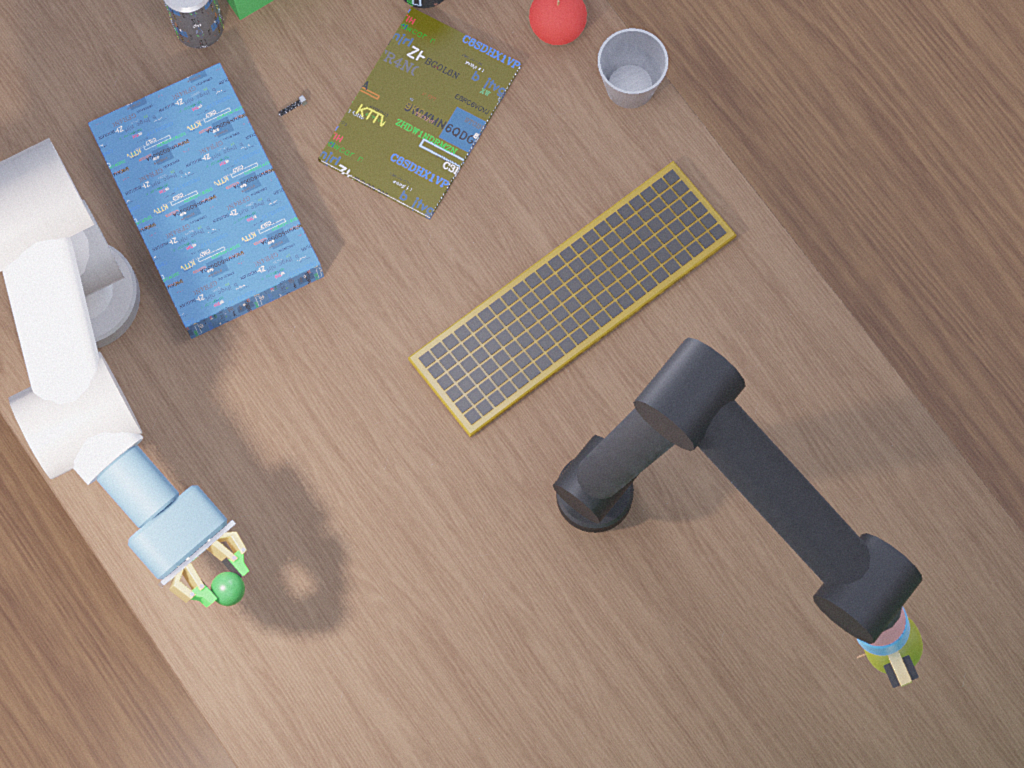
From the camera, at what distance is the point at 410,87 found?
2.971m

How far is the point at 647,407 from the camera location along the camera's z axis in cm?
212.1

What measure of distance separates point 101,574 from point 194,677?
2.893ft

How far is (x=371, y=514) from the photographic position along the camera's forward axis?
2.832 metres

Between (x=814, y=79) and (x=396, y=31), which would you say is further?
(x=814, y=79)

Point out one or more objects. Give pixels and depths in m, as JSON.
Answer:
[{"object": "cup", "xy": [632, 66], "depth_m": 2.985}, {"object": "keyboard", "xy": [571, 298], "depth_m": 2.887}]

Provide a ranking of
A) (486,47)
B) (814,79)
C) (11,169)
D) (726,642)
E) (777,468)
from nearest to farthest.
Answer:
(777,468)
(11,169)
(726,642)
(486,47)
(814,79)

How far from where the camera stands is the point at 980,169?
378.7 cm

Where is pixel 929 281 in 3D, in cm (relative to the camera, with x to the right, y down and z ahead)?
(69.1, -17.0, 373.5)

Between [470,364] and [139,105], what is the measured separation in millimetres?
549

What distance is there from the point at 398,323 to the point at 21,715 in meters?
1.091

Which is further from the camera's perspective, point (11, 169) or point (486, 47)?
point (486, 47)

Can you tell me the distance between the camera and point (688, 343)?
2134mm

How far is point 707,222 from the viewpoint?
2.913 meters

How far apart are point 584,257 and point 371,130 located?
32.9 cm

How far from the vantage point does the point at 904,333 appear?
12.178ft

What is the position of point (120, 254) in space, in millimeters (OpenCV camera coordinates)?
(-502, -166, 2892)

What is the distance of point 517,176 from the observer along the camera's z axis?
2.950 meters
